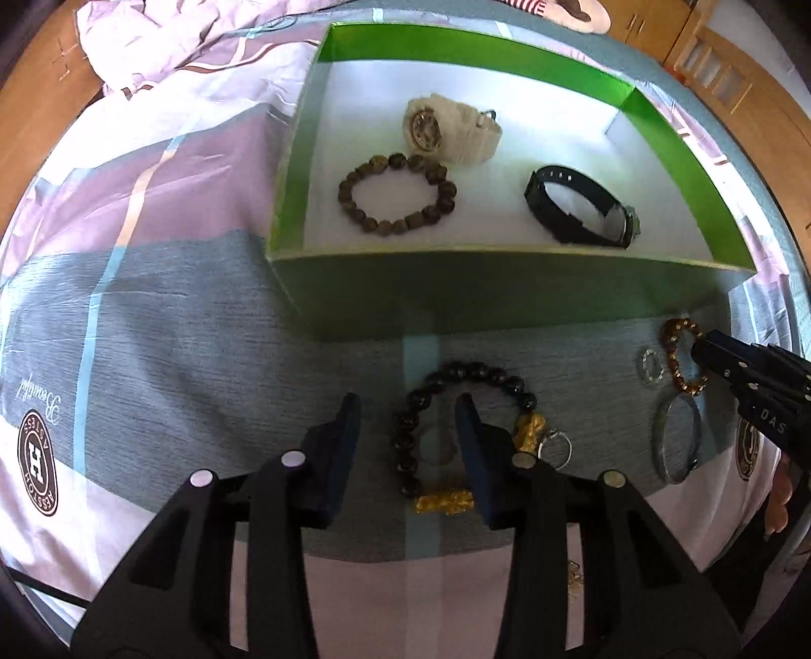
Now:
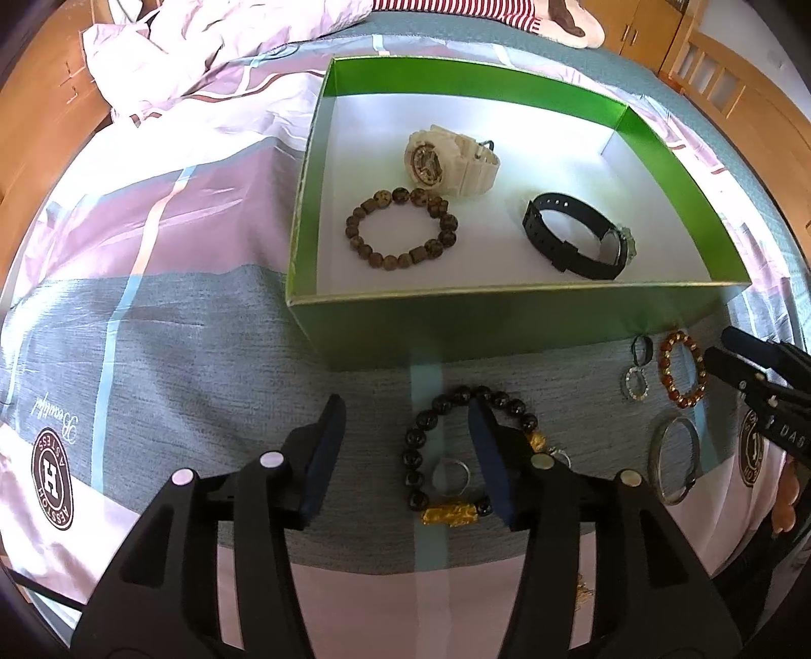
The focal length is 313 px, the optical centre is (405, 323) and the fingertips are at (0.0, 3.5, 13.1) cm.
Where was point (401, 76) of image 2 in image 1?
[401, 43]
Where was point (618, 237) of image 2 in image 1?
[623, 213]
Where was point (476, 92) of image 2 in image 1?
[479, 62]
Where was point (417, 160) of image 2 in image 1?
[416, 126]
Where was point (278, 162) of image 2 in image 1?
[269, 128]
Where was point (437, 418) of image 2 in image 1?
[430, 397]
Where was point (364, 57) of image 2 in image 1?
[363, 23]
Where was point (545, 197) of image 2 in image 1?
[548, 169]
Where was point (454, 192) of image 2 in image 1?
[453, 159]
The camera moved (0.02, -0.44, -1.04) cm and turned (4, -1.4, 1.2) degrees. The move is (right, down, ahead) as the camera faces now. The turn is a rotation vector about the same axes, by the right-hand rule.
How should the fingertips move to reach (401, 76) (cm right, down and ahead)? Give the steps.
Same point in image 1: (401, 43)
Lens distortion: too large to triangulate
Depth by eye ≈ 18.1 cm
Right of the camera ≈ -0.3 cm
Down from the camera ≈ -18.5 cm
From the fingertips = (right, down, depth) - fingertips = (-0.3, -18.5, 18.1) - (0.0, 3.5, 13.1) = (-0.3, -22.0, 5.0) cm
Between the fingers? no
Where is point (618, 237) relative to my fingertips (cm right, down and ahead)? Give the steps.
Same point in image 1: (623, 213)
Lens distortion: too large to triangulate
Depth by eye ≈ 15.9 cm
Right of the camera ≈ 13.5 cm
Down from the camera ≈ -5.4 cm
From the fingertips = (right, down, depth) - fingertips = (13.5, -5.4, 15.9) - (0.0, 3.5, 13.1) = (13.5, -8.9, 2.8) cm
Between the fingers? no
